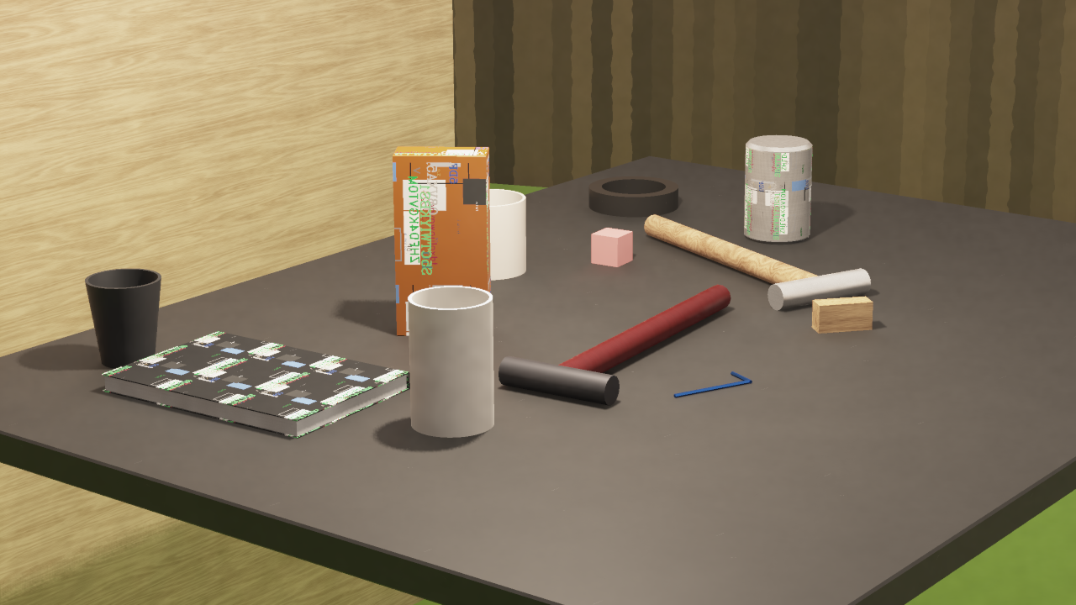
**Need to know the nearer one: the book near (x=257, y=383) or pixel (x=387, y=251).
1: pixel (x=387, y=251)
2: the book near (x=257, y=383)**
2

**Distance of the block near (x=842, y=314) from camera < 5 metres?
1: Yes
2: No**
1

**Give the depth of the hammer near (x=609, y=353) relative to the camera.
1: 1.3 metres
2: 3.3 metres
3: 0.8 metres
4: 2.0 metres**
4

